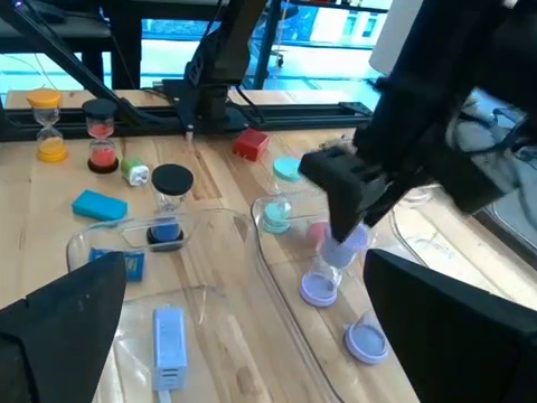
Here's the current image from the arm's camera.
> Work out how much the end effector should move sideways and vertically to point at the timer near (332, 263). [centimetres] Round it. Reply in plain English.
You'd go 11 cm to the right and 14 cm down.
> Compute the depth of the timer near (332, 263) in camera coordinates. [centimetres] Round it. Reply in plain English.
Roughly 38 cm from the viewpoint.
